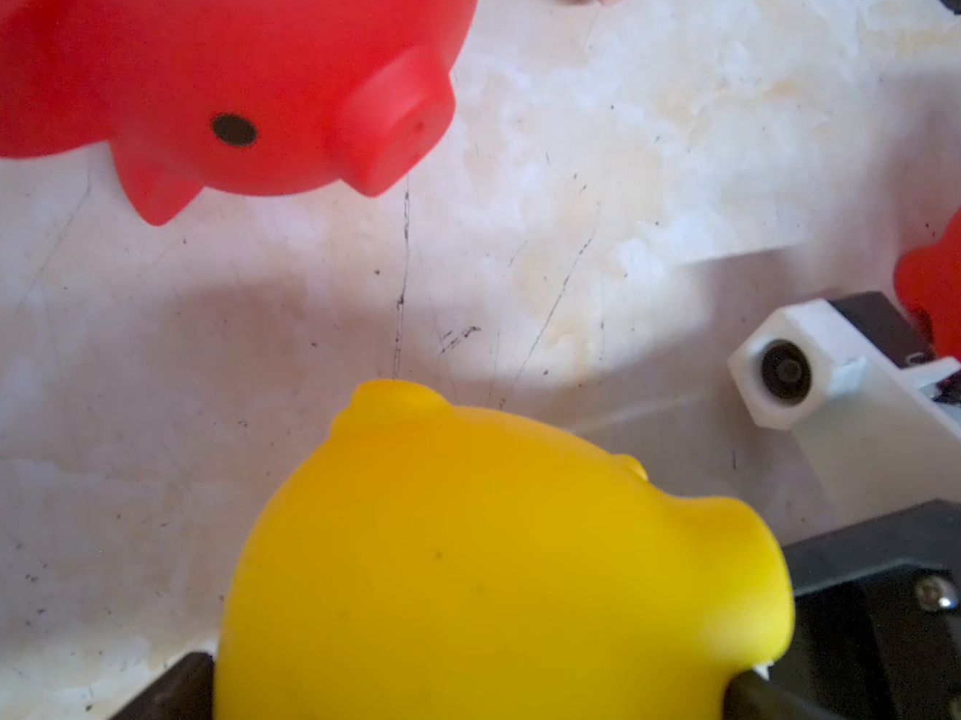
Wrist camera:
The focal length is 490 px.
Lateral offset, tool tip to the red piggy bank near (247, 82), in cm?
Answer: 3.5 centimeters to the left
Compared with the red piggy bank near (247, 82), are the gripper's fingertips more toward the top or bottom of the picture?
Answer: Bottom
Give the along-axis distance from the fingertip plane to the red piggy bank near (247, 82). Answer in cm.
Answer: Approximately 3.3 centimeters
